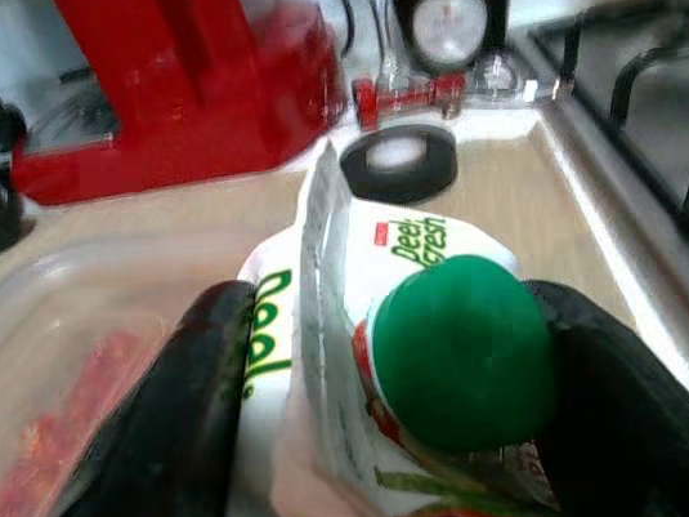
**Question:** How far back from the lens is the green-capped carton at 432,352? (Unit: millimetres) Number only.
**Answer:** 70

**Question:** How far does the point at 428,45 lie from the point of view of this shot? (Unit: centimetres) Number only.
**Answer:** 39.2

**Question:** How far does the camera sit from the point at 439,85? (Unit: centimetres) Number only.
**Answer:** 38.9

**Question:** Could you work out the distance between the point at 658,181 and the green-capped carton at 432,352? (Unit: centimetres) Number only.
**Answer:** 21.6

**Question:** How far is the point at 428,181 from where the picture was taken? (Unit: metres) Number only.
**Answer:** 0.294

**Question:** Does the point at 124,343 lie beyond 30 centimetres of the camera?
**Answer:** nope

